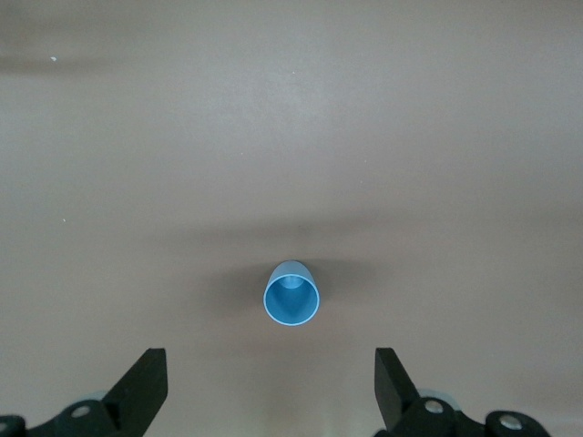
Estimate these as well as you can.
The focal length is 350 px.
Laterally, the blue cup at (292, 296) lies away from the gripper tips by 0.7 centimetres to the right.
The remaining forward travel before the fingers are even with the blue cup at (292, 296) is 41.4 centimetres.
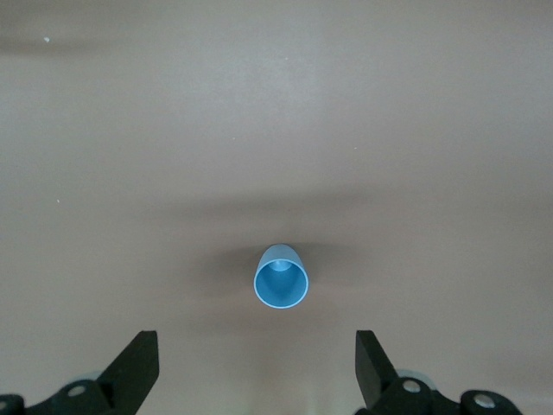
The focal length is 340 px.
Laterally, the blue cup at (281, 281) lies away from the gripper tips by 1.3 centimetres to the right.
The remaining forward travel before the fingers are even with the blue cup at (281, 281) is 39.7 centimetres.
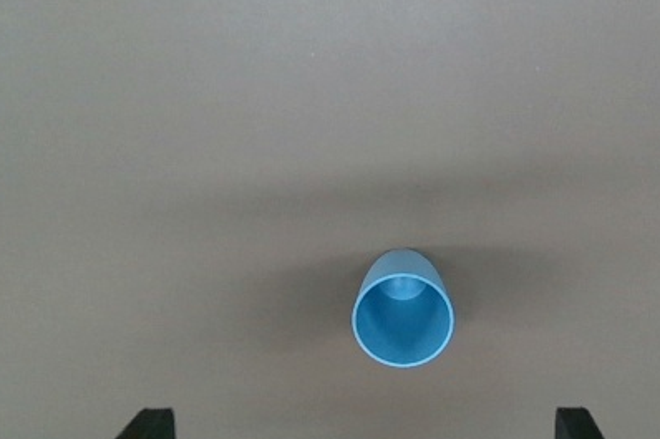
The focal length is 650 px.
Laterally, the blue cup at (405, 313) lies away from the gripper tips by 0.7 centimetres to the right.
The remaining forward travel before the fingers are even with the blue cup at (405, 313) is 41.3 centimetres.
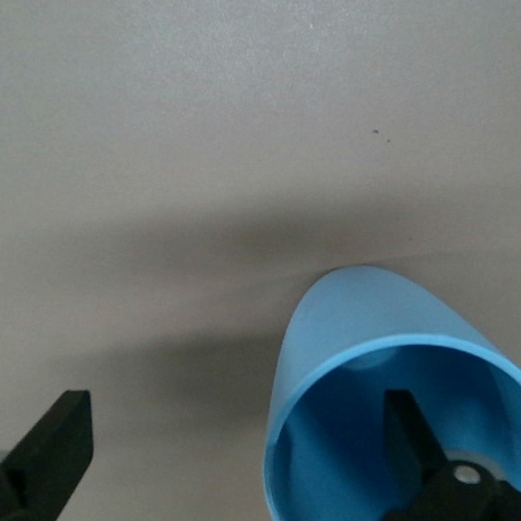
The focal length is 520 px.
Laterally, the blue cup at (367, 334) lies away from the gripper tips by 3.7 centimetres to the right.
